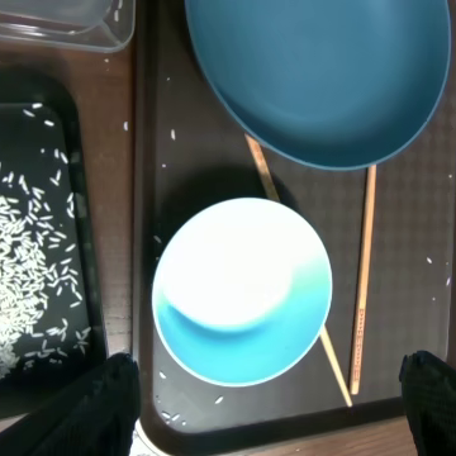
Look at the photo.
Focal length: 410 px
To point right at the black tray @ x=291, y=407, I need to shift 0.02 metres to the right and 0.20 metres down.
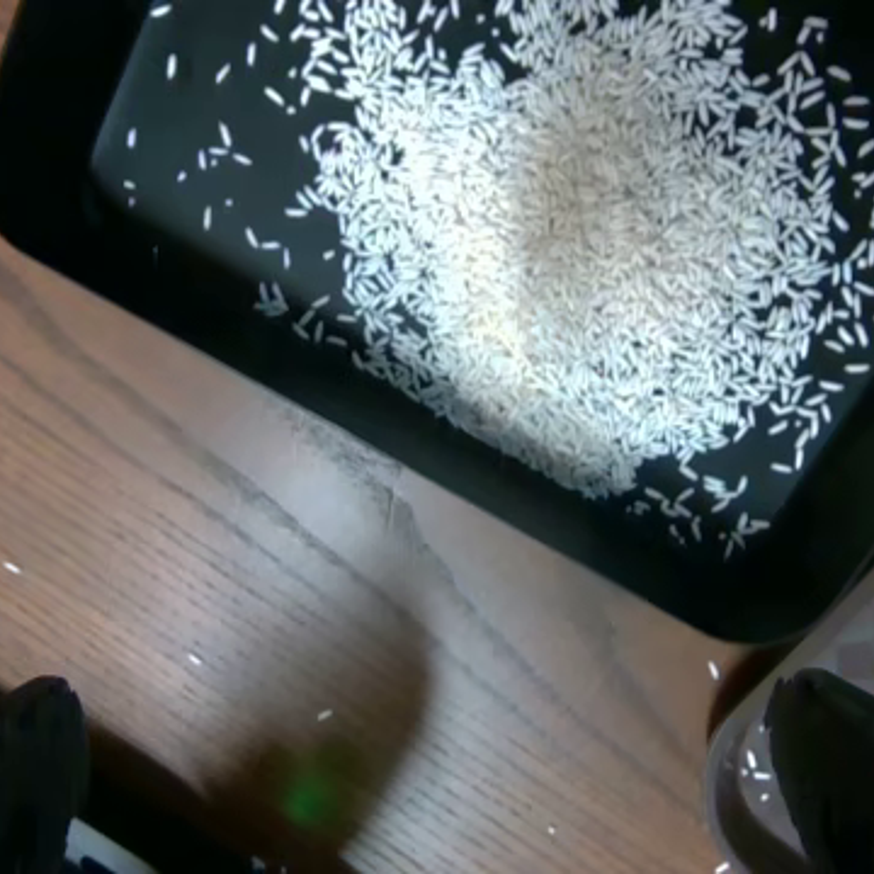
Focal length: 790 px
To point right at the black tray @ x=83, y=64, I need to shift 0.10 metres to the left and 0.07 metres up.
